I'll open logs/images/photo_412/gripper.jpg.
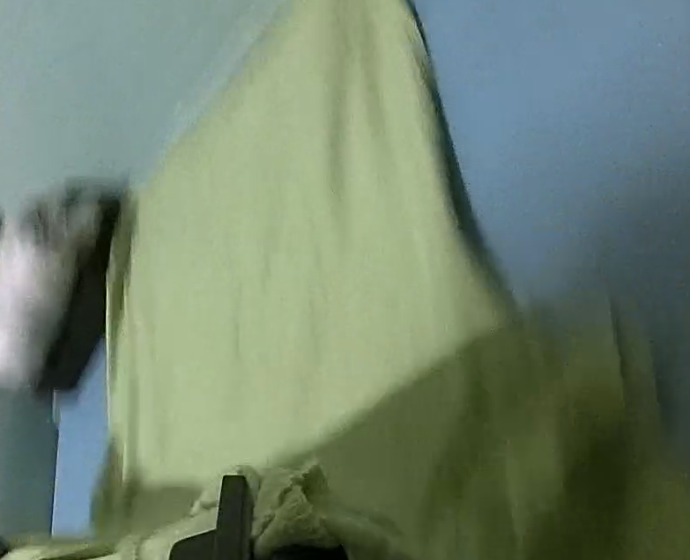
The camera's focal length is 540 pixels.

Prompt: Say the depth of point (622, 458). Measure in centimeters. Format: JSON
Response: {"result_cm": 17.7}

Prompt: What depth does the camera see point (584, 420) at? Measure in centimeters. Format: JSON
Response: {"result_cm": 19.4}

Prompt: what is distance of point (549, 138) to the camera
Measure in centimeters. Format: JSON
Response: {"result_cm": 25.3}

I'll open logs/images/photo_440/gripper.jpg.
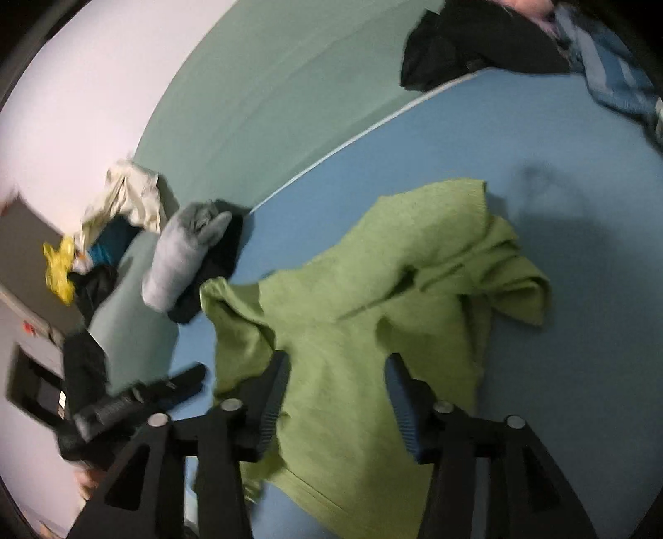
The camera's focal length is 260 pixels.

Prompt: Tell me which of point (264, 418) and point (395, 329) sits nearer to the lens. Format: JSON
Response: {"result": "point (264, 418)"}

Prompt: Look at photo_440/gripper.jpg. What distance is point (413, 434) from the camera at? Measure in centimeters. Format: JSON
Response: {"result_cm": 6.9}

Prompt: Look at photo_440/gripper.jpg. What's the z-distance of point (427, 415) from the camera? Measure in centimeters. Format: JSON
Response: {"result_cm": 7.3}

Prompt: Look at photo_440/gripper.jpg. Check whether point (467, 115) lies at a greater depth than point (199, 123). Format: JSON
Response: {"result": false}

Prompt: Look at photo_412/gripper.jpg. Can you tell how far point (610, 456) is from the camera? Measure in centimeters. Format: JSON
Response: {"result_cm": 18.1}

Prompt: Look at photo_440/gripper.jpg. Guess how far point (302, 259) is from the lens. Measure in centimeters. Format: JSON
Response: {"result_cm": 31.3}

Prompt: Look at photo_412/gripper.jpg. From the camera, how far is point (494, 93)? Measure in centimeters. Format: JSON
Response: {"result_cm": 29.1}

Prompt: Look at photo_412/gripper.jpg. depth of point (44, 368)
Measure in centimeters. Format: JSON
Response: {"result_cm": 59.9}

